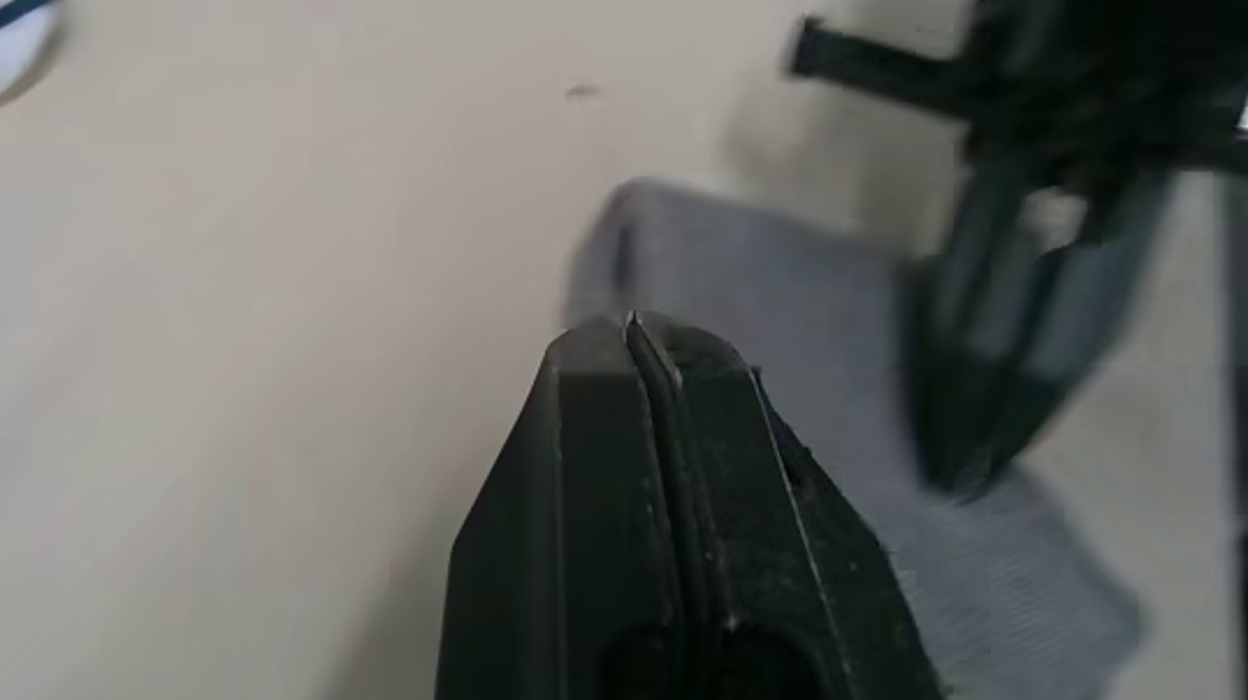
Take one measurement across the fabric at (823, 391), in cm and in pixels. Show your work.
True span: about 12.7 cm
Opposite edges: (637, 184), (1099, 698)
Apparent span = sqrt((1099 - 637)^2 + (698 - 184)^2) = 691 px
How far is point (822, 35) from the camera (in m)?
0.19
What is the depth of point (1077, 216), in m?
0.16
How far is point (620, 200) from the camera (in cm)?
21.0
